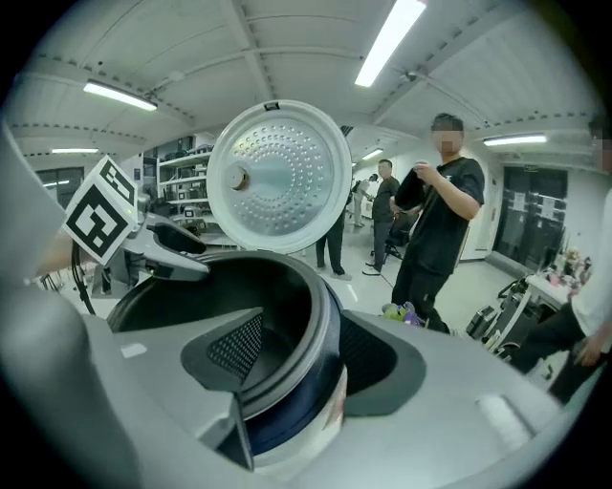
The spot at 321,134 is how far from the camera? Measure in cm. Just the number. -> 19.5
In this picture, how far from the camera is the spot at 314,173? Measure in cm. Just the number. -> 21.8
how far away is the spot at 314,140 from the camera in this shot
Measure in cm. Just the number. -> 20.4
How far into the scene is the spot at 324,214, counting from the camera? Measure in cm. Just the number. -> 22.6
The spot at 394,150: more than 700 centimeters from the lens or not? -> no
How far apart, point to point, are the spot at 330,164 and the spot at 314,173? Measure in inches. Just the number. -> 1.1
